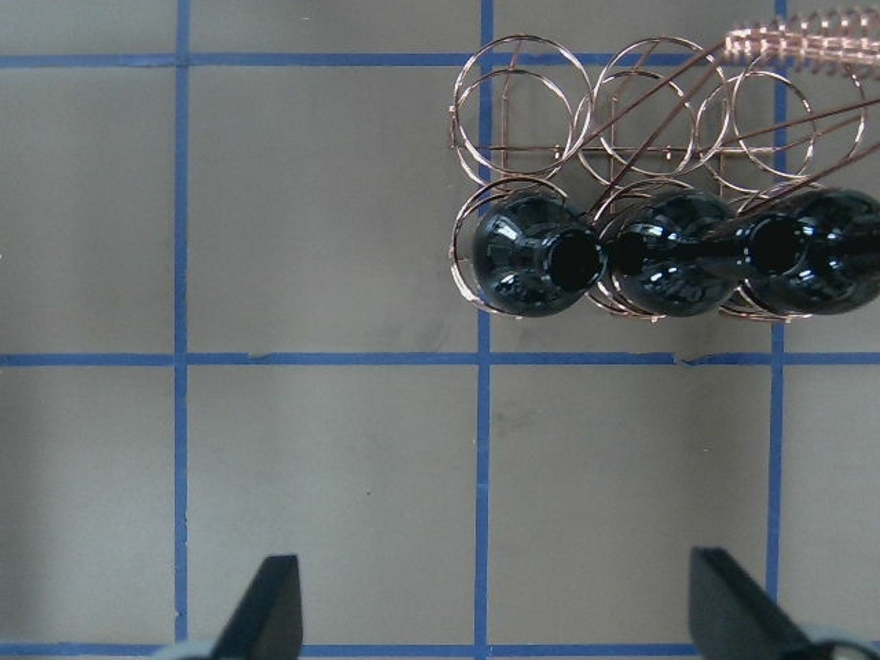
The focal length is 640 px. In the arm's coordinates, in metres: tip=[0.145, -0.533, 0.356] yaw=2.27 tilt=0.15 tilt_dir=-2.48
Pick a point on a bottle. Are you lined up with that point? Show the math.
Bottle: pixel (554, 260)
Where the gripper would land: (458, 417)
Error right in the picture ~ 0.036 m
Error up in the picture ~ 0.090 m
Picture right, in the arm's axes = (cos(yaw), sin(yaw)) = (cos(2.27), sin(2.27)) = (-0.644, 0.765)
Picture up, in the arm's axes = (-sin(yaw), cos(yaw)) = (-0.765, -0.644)
Move = error right * picture right + error up * picture up = 0.036 * (-0.644, 0.765) + 0.090 * (-0.765, -0.644) = (-0.092, -0.030) m
New position = tip + move = (0.145, -0.533) + (-0.092, -0.030) = (0.053, -0.563) m
Length of the move = sqrt((-0.092)**2 + (-0.030)**2) = 0.097 m
Lined up (within 0.02 m)? 0.097 >= 0.02, so no
